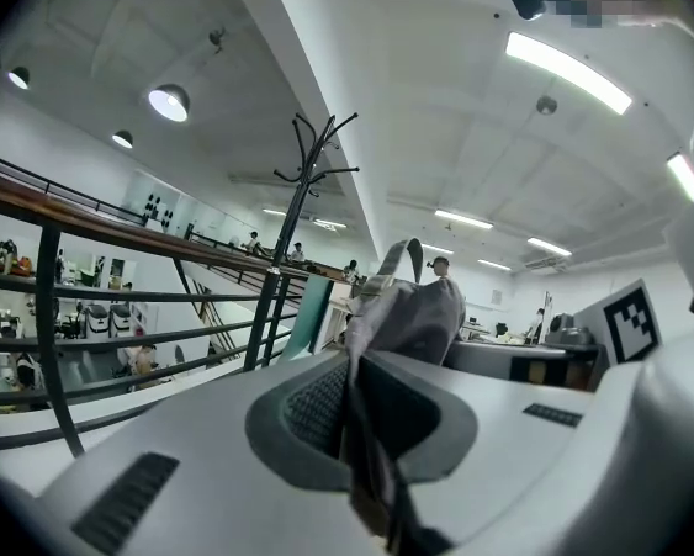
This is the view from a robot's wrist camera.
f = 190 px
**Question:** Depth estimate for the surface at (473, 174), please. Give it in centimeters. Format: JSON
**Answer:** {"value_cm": 274.5}

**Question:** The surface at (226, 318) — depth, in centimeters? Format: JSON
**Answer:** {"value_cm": 457.5}

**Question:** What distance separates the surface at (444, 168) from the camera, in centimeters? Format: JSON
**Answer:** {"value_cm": 289.9}

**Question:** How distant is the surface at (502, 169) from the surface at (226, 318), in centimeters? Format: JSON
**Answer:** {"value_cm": 706.6}

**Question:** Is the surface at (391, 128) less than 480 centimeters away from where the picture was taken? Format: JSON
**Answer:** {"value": true}

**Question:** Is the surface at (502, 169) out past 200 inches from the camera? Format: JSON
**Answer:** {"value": false}

